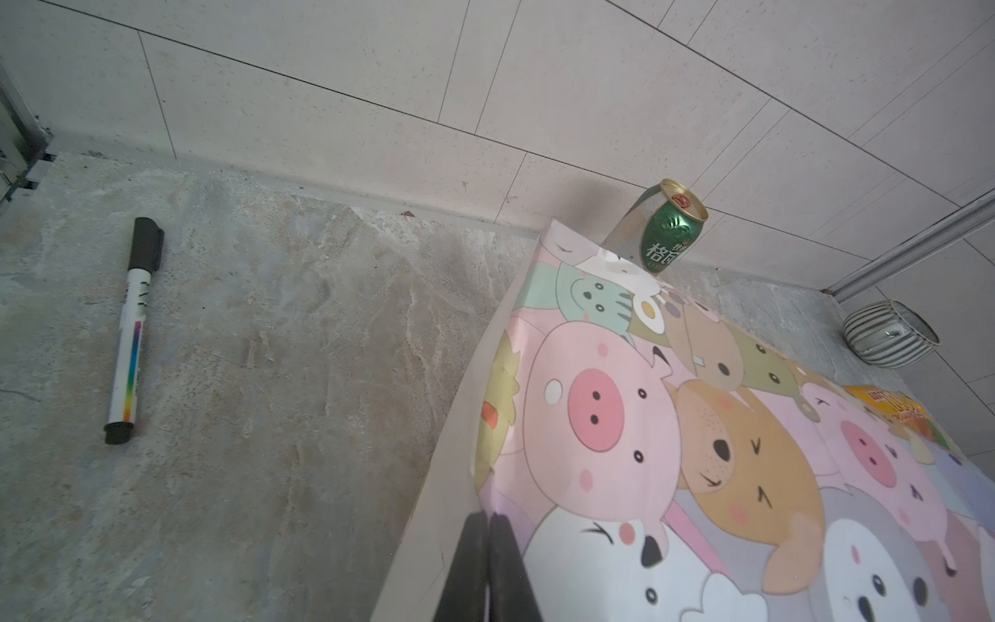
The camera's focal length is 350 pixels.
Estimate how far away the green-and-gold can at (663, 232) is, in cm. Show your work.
Actual size ≈ 6.2 cm
Edges: (632, 207), (684, 249)
Apparent size = sqrt((684 - 632)^2 + (249 - 207)^2) = 67 px
Distance = focal length * actual size / apparent size = 350 * 6.2 / 67 = 32.4 cm
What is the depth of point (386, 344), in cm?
26.1
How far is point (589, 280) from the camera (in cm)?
17.4
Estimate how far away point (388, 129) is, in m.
0.315
